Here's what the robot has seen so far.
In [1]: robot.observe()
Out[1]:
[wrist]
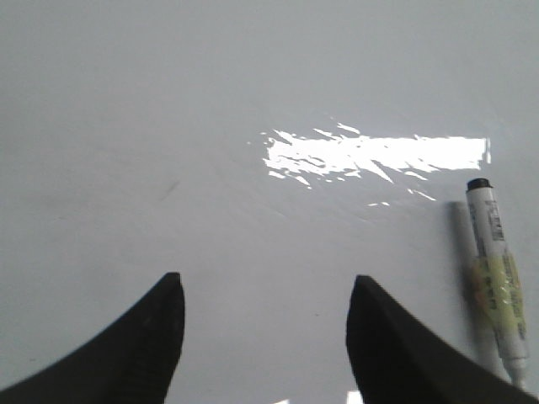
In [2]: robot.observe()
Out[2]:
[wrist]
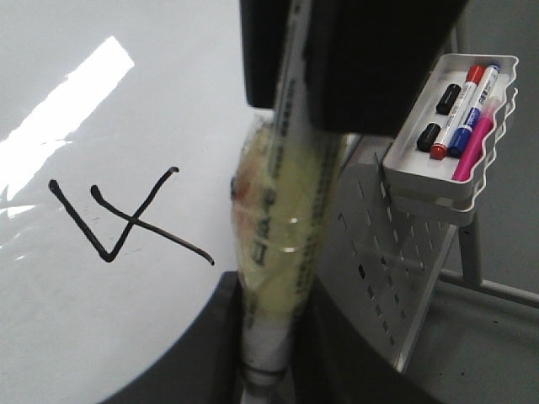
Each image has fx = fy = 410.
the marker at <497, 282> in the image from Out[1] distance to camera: 24.3 cm.
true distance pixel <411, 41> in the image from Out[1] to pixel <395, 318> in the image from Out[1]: 27.7 cm.
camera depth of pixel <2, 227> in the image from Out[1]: 25.2 cm.
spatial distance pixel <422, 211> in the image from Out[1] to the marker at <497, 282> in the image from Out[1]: 5.8 cm.
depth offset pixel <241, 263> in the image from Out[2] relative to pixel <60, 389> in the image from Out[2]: -7.5 cm.
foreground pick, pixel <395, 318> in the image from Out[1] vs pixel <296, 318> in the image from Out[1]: Pixel <395, 318> in the image from Out[1].
